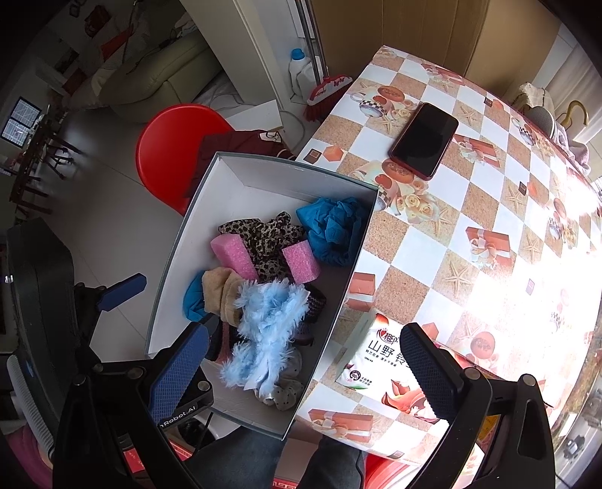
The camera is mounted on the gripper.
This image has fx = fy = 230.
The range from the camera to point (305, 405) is 283 mm.
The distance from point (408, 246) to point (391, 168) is 122 mm.
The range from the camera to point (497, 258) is 267 mm.
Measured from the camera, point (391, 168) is 318 mm away.
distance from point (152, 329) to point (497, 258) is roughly 500 mm
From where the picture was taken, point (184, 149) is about 575 mm away.
